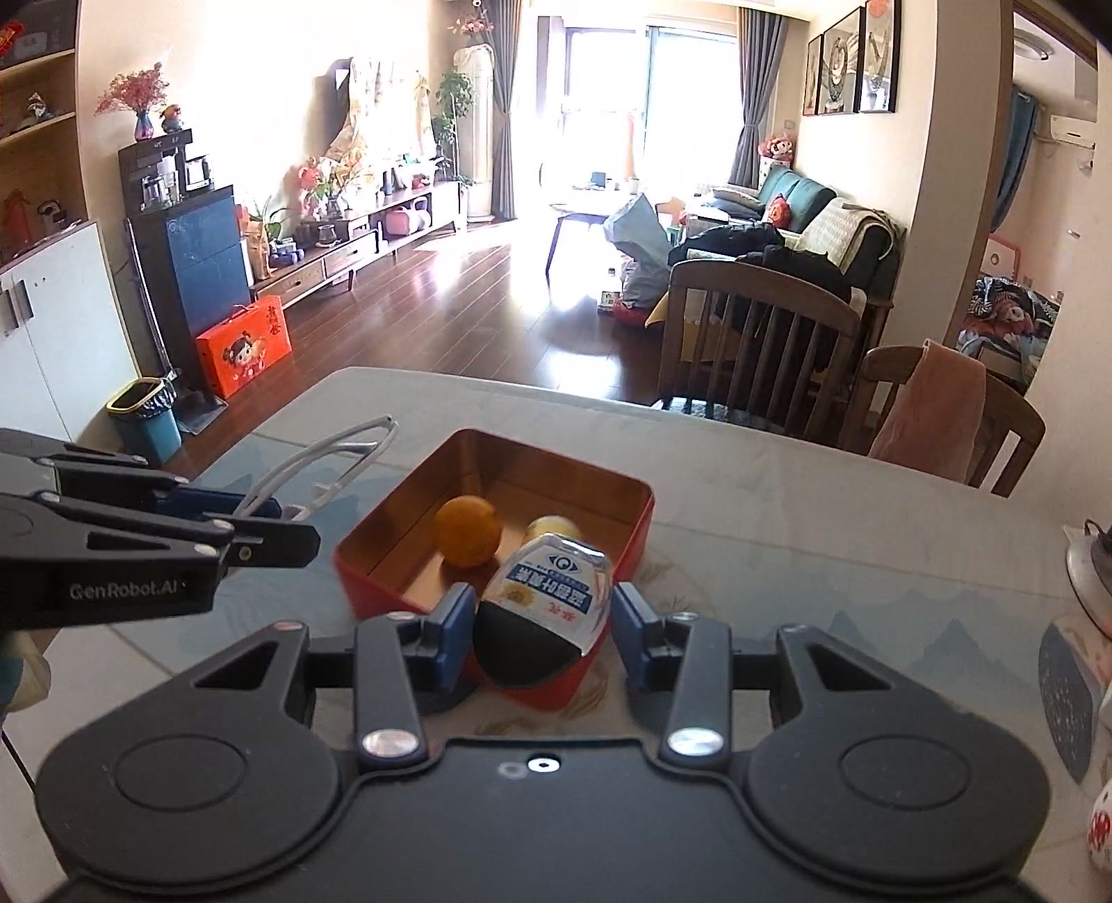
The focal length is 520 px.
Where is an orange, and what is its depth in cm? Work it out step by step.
Pixel: (469, 528)
Edge pixels: (468, 496), (468, 567)
Size in pixels = 567 - 496 = 71 px
Actual size ≈ 5.4 cm
Distance = focal length × actual size / size in pixels = 520 × 5.4 / 71 = 39.5 cm
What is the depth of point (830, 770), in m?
0.045
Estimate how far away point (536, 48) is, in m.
3.472
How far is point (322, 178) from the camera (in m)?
2.613
